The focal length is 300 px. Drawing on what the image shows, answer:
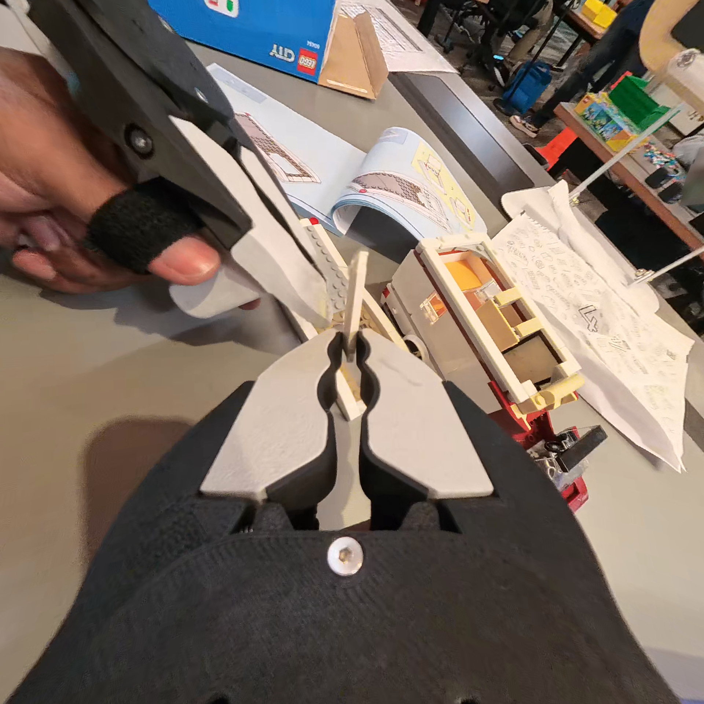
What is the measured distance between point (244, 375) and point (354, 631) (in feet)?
0.52

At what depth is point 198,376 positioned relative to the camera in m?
0.17

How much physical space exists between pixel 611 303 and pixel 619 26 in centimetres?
428.7

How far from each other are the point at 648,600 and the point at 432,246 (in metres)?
0.29

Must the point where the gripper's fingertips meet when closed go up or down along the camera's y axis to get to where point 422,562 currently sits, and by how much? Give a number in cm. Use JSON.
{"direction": "down", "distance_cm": 4.3}

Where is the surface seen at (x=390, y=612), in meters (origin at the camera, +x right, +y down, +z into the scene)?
(0.006, 0.038, 0.044)

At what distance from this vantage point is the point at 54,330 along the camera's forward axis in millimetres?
159

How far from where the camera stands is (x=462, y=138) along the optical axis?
423 millimetres

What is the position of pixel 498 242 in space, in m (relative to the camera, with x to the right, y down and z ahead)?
(0.159, -0.119, 0.320)

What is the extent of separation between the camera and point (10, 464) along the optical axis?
0.430 ft

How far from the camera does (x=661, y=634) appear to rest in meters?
0.20

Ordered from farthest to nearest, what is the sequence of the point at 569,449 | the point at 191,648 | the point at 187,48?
the point at 569,449
the point at 187,48
the point at 191,648

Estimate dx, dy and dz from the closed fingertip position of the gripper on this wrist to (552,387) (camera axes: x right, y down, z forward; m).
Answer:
(0.109, 0.028, 0.015)

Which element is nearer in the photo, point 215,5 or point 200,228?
point 200,228

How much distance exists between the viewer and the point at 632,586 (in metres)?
0.21

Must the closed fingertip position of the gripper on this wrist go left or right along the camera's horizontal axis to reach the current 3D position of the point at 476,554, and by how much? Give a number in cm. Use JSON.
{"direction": "right", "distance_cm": 2.2}

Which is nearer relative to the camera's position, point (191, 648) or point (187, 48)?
point (191, 648)

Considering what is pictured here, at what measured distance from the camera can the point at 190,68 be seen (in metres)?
0.12

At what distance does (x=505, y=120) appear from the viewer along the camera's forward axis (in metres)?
2.95

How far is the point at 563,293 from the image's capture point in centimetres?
31.3

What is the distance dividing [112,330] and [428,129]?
1.443ft

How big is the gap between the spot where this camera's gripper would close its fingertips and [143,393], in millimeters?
117

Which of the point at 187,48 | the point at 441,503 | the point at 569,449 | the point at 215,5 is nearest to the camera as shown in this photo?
the point at 441,503

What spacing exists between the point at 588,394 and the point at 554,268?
148mm

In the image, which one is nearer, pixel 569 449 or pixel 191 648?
pixel 191 648

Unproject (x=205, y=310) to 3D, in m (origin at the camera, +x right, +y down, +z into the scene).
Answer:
(-0.067, -0.019, 0.135)

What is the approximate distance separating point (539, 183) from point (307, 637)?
57.5 centimetres
